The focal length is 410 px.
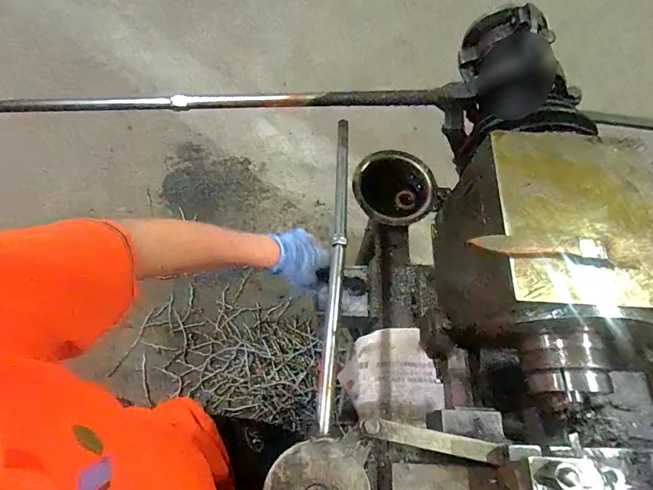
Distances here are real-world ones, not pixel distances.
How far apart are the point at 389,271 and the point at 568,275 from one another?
355 millimetres

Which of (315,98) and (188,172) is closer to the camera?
(315,98)

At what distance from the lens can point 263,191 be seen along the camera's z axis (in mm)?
1548

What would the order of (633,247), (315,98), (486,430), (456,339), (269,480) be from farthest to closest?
(315,98), (456,339), (486,430), (269,480), (633,247)

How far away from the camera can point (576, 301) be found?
331 millimetres

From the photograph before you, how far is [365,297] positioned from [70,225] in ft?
1.499

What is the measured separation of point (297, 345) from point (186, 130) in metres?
0.918

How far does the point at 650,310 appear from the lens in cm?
33.2

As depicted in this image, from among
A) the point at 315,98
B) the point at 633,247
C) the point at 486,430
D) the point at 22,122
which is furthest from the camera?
the point at 22,122

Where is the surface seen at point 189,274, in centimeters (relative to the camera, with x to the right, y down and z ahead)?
(-44.9, 9.7, 133.5)

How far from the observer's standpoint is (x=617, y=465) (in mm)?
371

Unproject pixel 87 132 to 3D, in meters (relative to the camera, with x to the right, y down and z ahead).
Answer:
(-0.860, -0.405, 1.466)

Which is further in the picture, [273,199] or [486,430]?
[273,199]

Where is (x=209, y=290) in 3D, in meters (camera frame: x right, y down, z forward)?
(-0.388, 0.151, 1.350)

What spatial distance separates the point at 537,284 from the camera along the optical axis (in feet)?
1.098

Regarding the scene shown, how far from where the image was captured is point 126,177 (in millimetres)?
1504

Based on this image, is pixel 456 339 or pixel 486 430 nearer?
pixel 486 430

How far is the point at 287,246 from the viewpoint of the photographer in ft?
1.940

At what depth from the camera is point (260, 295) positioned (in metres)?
1.348

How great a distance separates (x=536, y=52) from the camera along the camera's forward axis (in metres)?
0.474

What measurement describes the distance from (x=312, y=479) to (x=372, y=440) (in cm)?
6.7

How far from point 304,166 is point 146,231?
1140 mm

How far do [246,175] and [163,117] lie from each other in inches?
14.35
